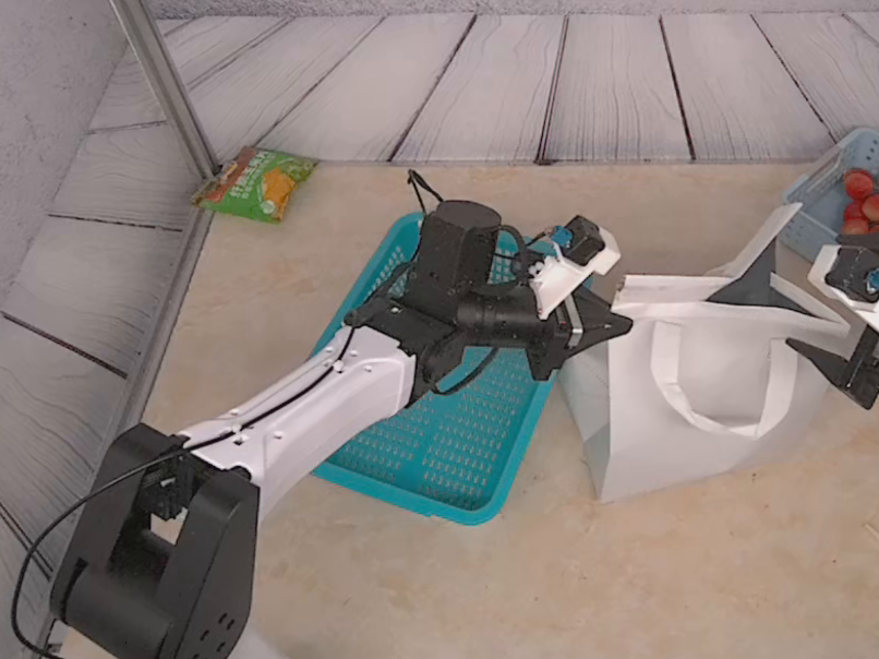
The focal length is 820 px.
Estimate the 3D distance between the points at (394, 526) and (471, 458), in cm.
11.0
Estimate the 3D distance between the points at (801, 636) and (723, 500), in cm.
15.0
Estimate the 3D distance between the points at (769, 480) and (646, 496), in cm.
14.1
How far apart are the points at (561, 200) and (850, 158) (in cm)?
42.0
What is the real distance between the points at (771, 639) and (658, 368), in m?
0.309
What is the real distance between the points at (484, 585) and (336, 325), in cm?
32.1
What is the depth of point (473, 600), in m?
0.838
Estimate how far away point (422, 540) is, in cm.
88.0
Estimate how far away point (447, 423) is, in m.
0.970
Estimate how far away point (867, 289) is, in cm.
56.3
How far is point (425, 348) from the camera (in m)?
0.629
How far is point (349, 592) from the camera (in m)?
0.852
